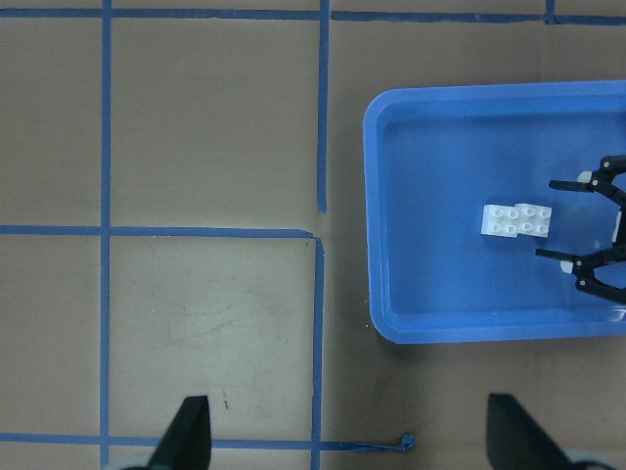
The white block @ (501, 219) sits 48 cm from the camera.
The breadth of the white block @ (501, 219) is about 4 cm.
